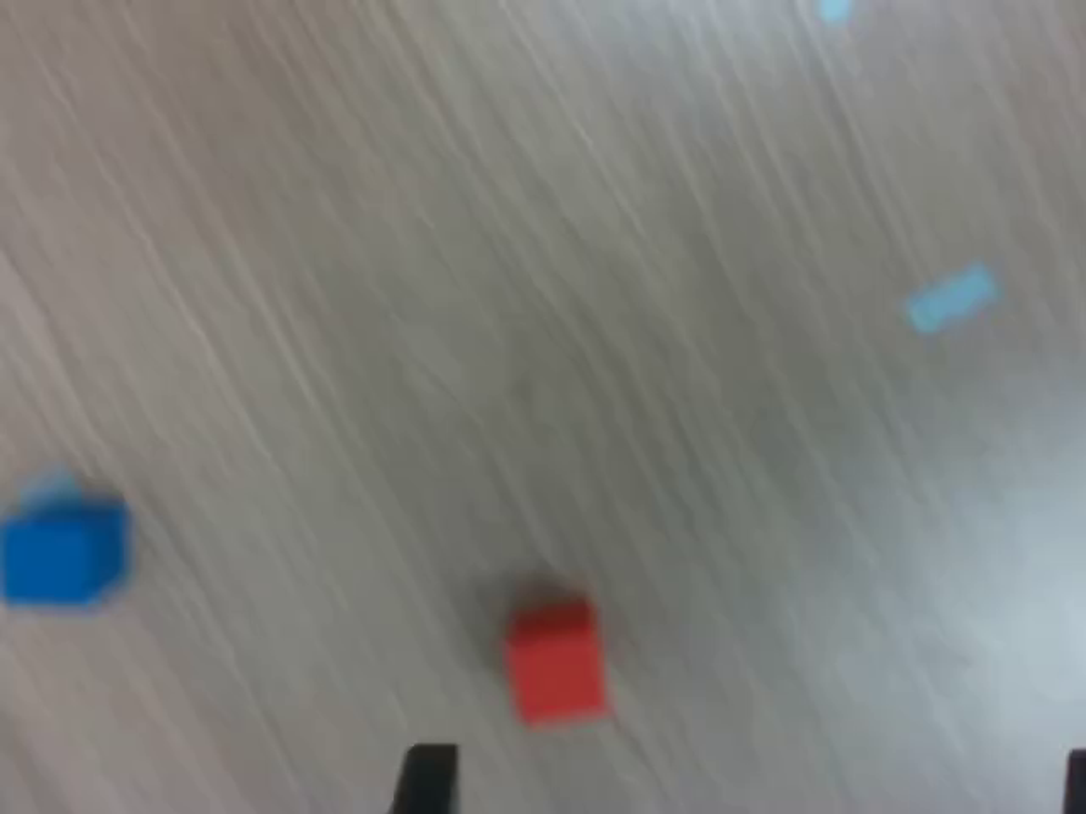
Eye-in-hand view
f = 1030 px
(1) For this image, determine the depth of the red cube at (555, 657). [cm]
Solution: 28.8 cm.
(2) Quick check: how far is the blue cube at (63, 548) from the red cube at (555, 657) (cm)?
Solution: 13.8 cm.
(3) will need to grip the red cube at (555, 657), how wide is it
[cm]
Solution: 2.7 cm.
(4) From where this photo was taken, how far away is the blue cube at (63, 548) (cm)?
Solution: 28.5 cm.
